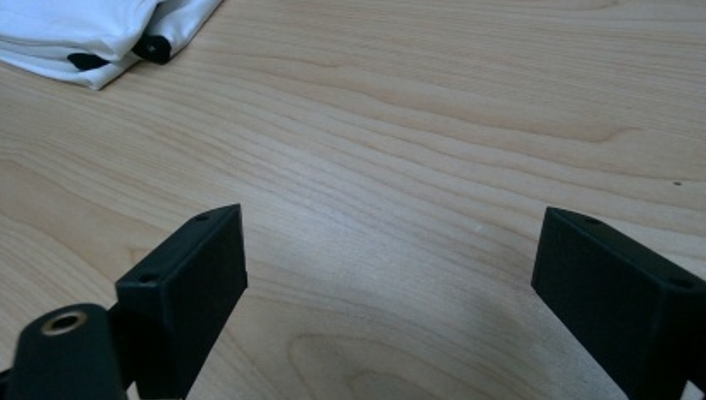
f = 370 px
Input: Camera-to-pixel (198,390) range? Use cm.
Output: approximately 11.0 centimetres
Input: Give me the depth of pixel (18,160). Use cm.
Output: approximately 18.7 centimetres
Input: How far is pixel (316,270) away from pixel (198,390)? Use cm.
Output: approximately 5.0 centimetres
